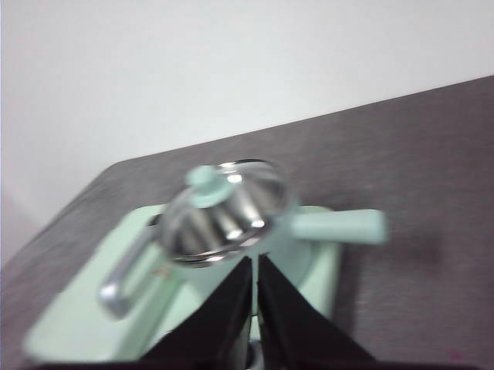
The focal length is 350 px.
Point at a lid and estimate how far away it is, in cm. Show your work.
Pixel: (232, 200)
Opposite edges: (161, 234), (285, 180)
Size in pixels = √((285 - 161)² + (234 - 180)²) = 135 px
Actual size ≈ 14.7 cm
Depth = focal length × actual size / size in pixels = 350 × 14.7 / 135 = 38.1 cm
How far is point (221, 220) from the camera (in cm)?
34.2
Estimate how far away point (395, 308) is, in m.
0.356
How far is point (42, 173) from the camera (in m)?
1.304
